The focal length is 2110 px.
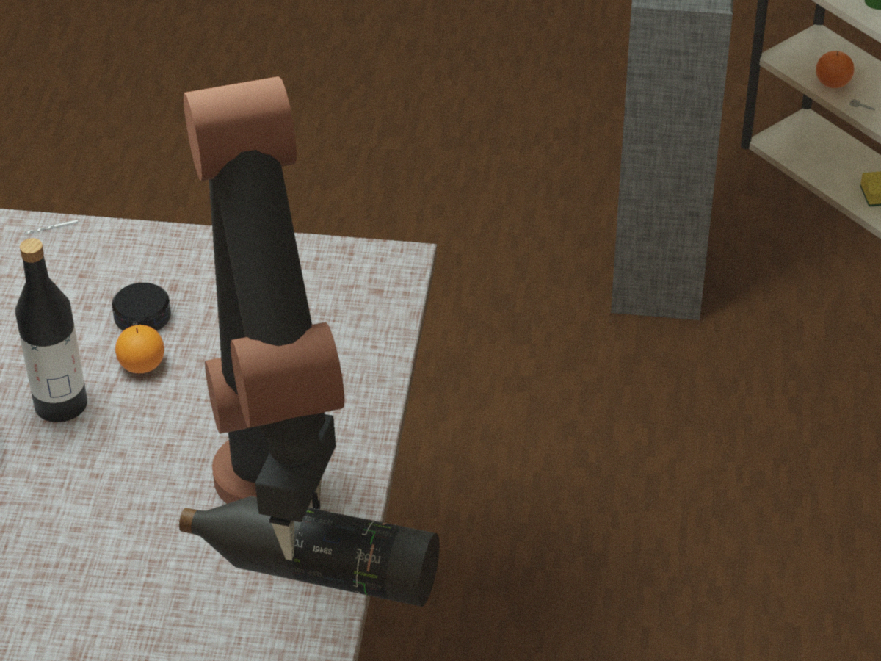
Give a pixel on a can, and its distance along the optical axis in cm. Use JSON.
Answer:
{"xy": [141, 306], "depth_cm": 310.5}

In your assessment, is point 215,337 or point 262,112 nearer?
point 262,112

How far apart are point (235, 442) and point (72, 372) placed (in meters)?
0.284

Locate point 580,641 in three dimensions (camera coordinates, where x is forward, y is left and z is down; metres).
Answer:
(3.655, -0.243, 0.539)

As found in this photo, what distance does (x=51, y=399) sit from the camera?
2.953 meters

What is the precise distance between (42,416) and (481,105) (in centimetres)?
197.7

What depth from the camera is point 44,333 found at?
2.865 m

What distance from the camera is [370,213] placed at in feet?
14.689

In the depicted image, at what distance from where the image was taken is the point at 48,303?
2.849m

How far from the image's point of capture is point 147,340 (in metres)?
3.017

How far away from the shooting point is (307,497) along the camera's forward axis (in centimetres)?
240.6

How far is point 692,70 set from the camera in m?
3.806

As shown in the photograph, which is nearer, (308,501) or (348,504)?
(308,501)

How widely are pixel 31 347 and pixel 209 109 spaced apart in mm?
716

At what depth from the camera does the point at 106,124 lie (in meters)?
4.702

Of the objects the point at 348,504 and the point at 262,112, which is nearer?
the point at 262,112

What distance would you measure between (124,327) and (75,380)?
0.580ft

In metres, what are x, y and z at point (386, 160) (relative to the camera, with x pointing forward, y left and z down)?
(4.604, 0.118, -0.371)
